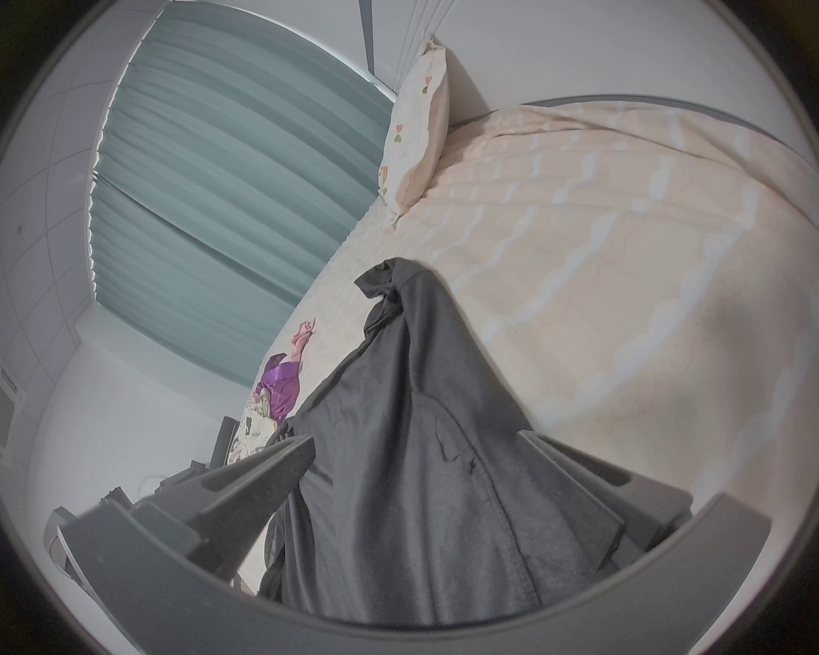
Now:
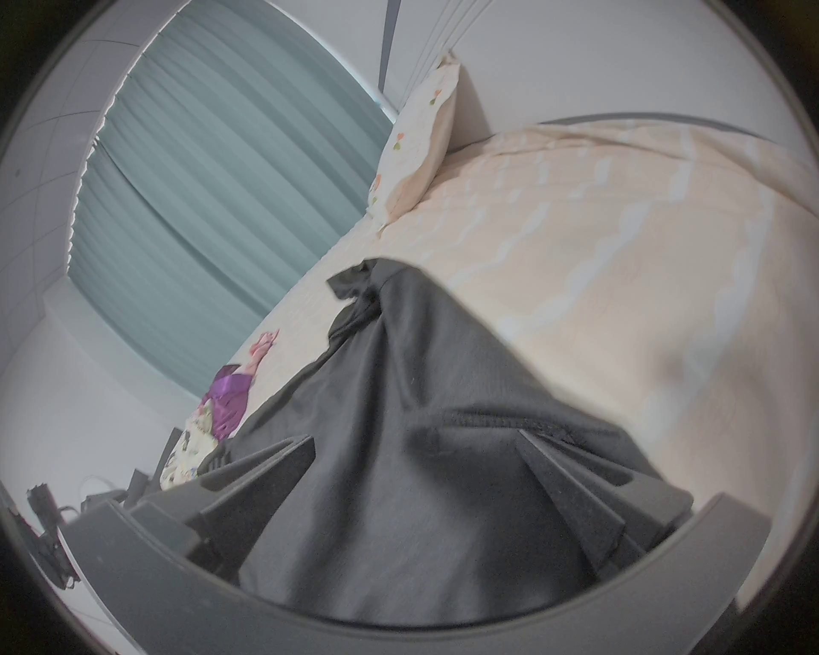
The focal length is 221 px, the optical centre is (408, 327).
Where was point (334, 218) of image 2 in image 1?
[347, 201]
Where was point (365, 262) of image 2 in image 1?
[386, 262]
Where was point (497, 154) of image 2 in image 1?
[496, 135]
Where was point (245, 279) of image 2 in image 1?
[271, 272]
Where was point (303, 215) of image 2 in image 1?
[317, 203]
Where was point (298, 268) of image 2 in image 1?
[320, 255]
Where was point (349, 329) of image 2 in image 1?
[380, 324]
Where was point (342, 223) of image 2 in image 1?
[356, 205]
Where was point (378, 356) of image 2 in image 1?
[405, 346]
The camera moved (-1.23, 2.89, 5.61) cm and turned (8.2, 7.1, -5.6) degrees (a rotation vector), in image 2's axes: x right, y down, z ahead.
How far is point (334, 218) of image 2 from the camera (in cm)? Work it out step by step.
Match in image 1: (347, 201)
Lens distortion: too large to triangulate
Depth: about 130.7 cm
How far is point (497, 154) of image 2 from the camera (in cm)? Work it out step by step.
Match in image 1: (496, 135)
Lens distortion: too large to triangulate
Depth: about 35.3 cm
